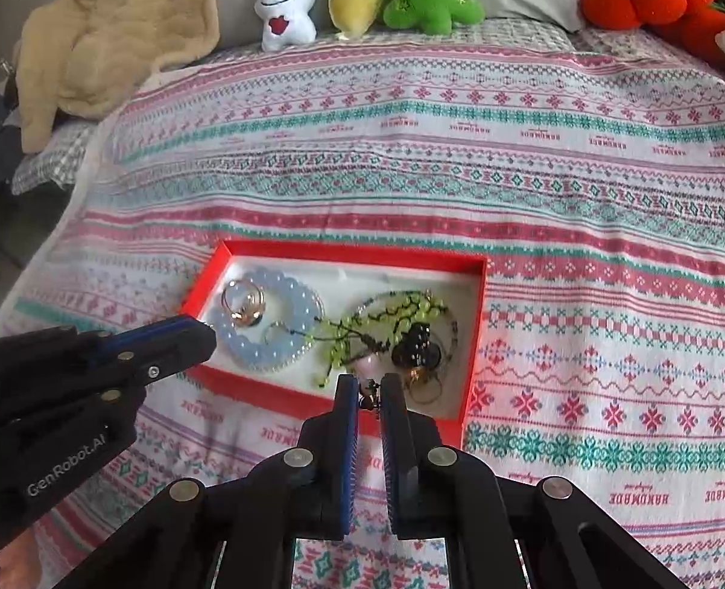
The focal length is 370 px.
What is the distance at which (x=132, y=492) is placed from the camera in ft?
0.639

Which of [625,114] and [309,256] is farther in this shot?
[625,114]

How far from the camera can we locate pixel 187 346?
0.499 ft

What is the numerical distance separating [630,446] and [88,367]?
0.897 feet

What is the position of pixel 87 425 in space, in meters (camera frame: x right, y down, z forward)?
(-0.081, 0.038, 0.082)

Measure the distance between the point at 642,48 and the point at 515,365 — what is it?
2.060 ft

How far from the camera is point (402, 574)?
152mm

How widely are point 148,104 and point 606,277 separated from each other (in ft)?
2.336

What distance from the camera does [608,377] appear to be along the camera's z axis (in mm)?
184

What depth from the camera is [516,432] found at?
18.4 cm

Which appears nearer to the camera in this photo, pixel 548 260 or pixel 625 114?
pixel 548 260

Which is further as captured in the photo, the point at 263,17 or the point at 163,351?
the point at 263,17

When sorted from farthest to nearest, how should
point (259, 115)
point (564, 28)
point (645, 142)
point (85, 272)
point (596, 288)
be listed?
point (564, 28) → point (259, 115) → point (85, 272) → point (645, 142) → point (596, 288)

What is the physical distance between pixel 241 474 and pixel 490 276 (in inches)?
8.31

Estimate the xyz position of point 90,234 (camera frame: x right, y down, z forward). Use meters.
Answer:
(-0.334, -0.072, 0.364)

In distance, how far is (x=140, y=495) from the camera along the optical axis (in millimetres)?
193

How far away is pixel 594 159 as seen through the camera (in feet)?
0.939

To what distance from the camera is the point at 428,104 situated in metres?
0.352

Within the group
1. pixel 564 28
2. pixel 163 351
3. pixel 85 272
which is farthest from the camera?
pixel 564 28

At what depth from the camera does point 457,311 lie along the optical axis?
0.194 meters

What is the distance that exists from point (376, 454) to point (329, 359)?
61 millimetres

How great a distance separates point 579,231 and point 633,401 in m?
0.129

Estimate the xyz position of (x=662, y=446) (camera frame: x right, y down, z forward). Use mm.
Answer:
(175, 90, 151)
